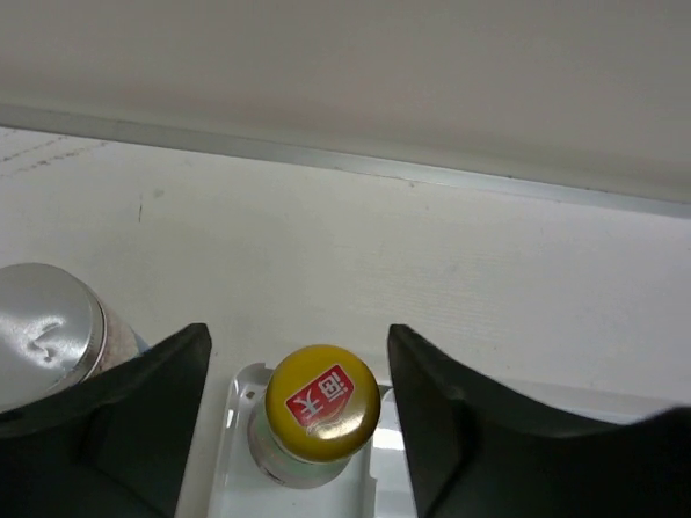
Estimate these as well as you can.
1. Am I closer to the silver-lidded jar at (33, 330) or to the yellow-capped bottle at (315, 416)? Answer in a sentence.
The yellow-capped bottle is the nearer one.
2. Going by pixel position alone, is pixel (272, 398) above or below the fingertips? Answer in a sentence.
In the picture, pixel (272, 398) is below the fingertips.
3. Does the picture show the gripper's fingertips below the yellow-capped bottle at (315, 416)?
No.
